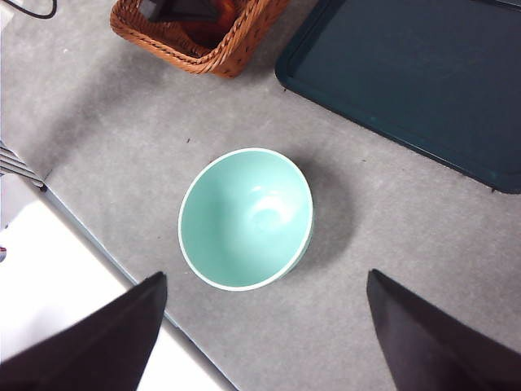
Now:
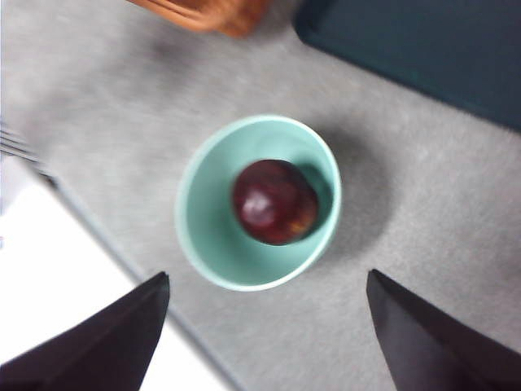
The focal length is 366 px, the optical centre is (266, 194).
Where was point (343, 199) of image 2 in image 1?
[315, 218]
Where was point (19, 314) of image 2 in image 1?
[17, 321]
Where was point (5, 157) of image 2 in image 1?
[5, 174]
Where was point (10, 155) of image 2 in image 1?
[10, 172]
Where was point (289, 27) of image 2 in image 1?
[270, 71]
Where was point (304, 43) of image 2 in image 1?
[283, 86]
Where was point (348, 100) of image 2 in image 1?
[319, 136]
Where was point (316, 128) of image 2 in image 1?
[293, 158]
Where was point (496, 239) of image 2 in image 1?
[434, 251]
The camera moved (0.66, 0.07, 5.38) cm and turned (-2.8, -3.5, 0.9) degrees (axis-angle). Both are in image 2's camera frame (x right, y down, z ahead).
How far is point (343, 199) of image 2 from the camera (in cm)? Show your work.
Same point in image 1: (315, 218)
Lens distortion: small
Without the rotation = (315, 218) rotated by (2.8, 3.5, -0.9) degrees = (338, 199)
Disparity in x = 338 - 343 = -5 px, too small to triangulate
Estimated depth ≈ 27.8 cm
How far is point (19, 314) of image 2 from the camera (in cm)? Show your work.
Same point in image 1: (17, 321)
Lens distortion: small
Without the rotation = (17, 321) rotated by (2.8, 3.5, -0.9) degrees = (54, 300)
Disparity in x = 54 - 19 = 35 px
Pixels from centre = 54 - 266 = -212 px
Depth = (focal length × move right - pixels from centre × move ahead) / disparity = (366 × 0.66 - (-212) × 5.38) / 35 = (241.56 - (-1140.56)) / 35 = 1382.12 / 35 = 39.5 cm
